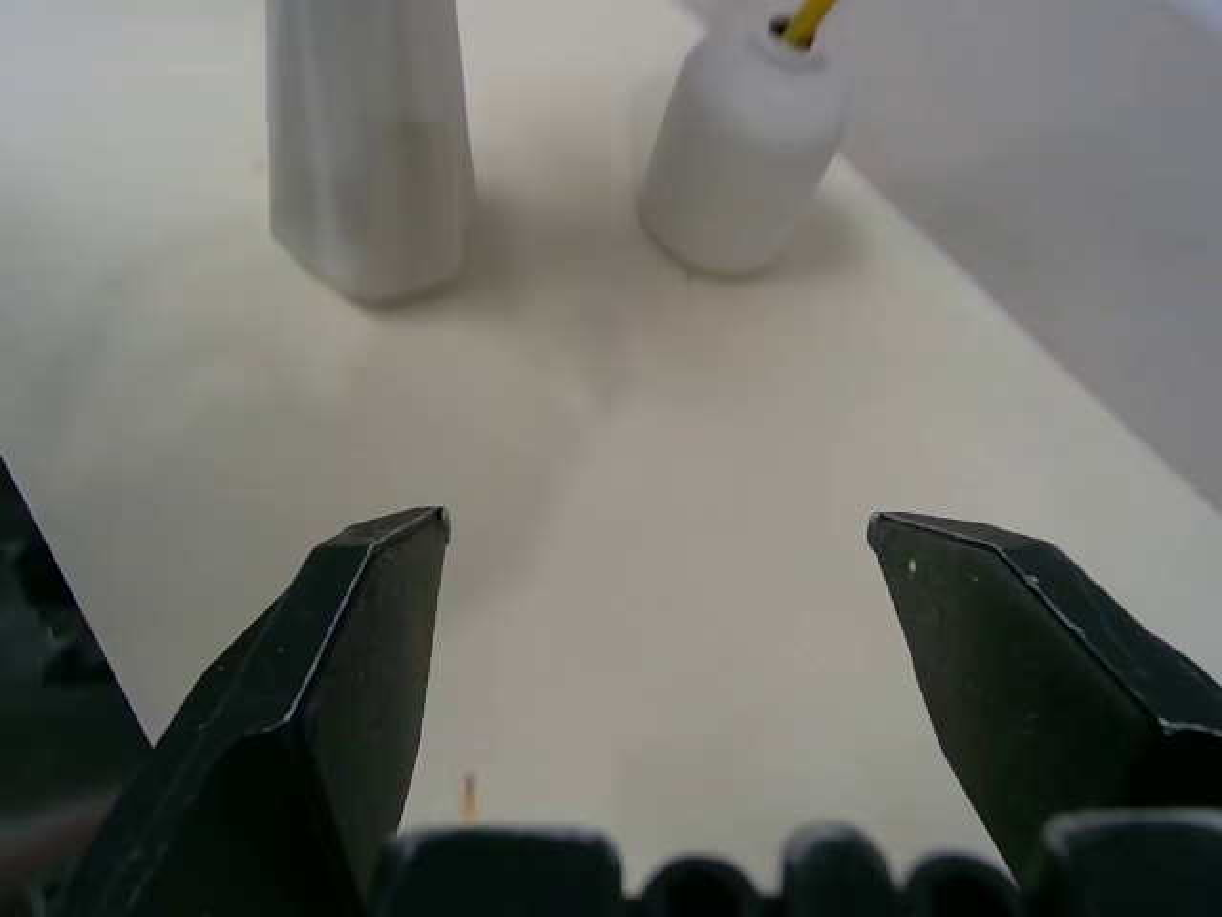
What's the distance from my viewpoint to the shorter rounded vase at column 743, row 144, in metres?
0.295

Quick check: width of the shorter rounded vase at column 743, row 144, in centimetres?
7.1

